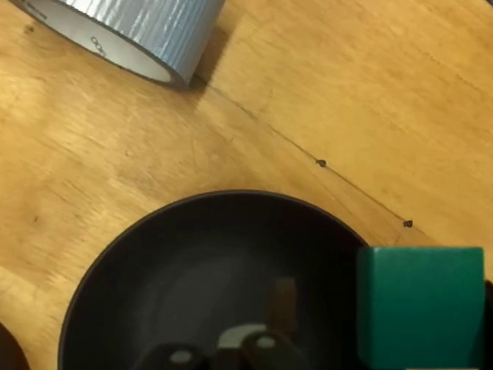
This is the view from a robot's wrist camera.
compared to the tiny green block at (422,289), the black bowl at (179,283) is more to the left in this shot.
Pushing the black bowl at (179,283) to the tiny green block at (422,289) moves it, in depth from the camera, closer
